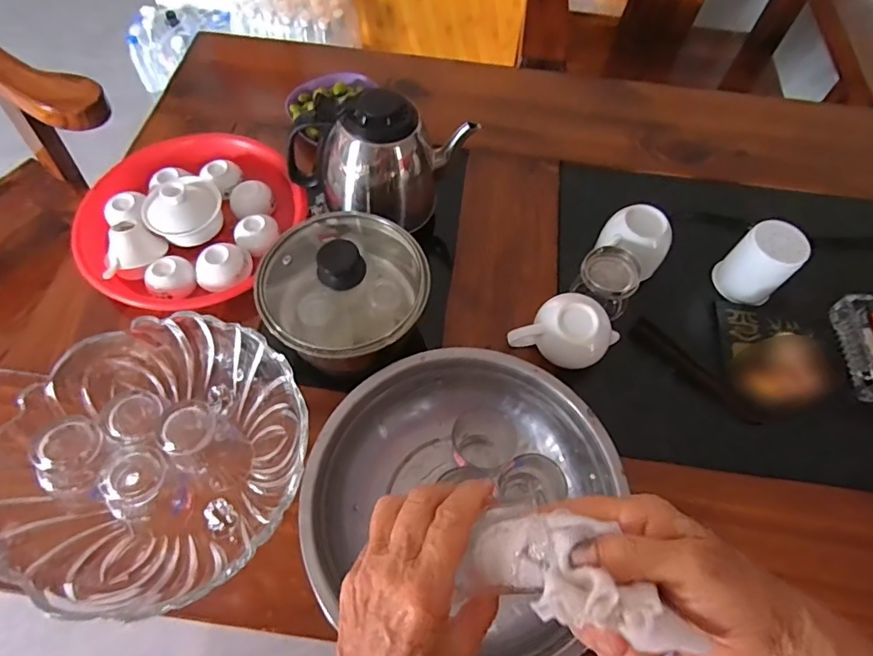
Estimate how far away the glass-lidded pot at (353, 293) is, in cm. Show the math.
Opposite edges: (253, 291), (430, 291)
Physical span: about 17.9 cm
Span in pixels = 430 - 253 = 177 px
Focal length: about 520 px
Depth = focal length * physical span / span in pixels = 520 * 17.9 / 177 = 52.6 cm
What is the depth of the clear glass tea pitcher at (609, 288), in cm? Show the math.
Opposite edges: (627, 250), (597, 301)
Physical span: about 6.5 cm
Span in pixels = sqrt((627 - 597)^2 + (301 - 250)^2) = 59 px
Depth = focal length * physical span / span in pixels = 520 * 6.5 / 59 = 57.3 cm
